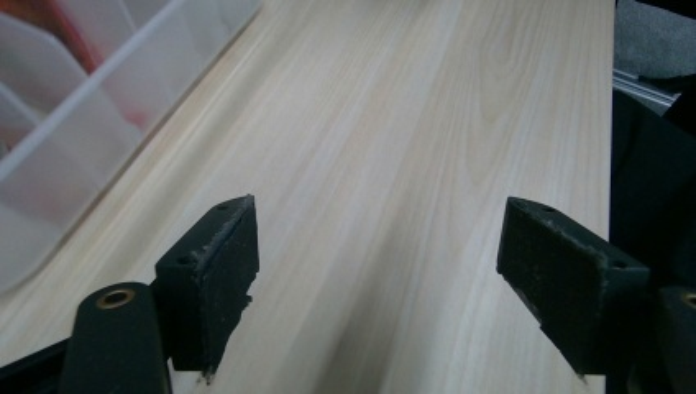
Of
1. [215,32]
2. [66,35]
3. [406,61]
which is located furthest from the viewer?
[406,61]

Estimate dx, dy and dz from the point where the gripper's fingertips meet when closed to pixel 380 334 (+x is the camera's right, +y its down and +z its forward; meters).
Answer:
(0.003, 0.047, 0.029)

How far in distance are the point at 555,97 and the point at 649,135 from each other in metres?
0.136

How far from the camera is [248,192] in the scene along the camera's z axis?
16.6cm

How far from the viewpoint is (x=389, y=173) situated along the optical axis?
178 millimetres

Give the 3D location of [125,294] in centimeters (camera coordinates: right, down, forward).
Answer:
(-4.1, 1.8, 6.6)

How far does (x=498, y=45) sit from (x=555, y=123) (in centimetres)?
6.7

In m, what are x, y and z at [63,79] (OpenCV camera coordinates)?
(-0.107, -0.044, 0.133)

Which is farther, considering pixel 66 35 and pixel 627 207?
pixel 627 207

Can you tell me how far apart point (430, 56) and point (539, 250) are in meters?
0.169

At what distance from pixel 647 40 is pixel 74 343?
179.9 centimetres

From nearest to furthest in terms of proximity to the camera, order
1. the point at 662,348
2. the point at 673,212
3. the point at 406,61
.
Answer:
1. the point at 662,348
2. the point at 406,61
3. the point at 673,212

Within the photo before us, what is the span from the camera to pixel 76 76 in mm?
127

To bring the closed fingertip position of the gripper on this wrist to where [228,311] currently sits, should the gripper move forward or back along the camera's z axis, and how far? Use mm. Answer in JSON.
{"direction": "back", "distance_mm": 35}

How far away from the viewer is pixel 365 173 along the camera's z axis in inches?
6.97

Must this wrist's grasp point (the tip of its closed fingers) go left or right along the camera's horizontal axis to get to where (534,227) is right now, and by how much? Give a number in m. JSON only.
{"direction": "right", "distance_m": 0.035}

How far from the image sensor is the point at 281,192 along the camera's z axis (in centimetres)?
16.8

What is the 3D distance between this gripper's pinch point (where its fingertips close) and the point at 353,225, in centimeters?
5.1

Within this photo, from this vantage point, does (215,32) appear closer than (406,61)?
Yes

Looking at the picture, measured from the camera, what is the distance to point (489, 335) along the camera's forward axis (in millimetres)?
146

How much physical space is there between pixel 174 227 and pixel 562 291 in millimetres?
146

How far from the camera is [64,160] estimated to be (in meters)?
0.126

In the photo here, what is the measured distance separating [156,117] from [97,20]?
44 mm

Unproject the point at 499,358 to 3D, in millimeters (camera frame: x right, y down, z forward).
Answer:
(61, 65, 142)

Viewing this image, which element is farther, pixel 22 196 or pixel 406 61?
pixel 406 61

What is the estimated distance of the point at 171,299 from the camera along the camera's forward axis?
67 mm

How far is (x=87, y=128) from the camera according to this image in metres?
0.129
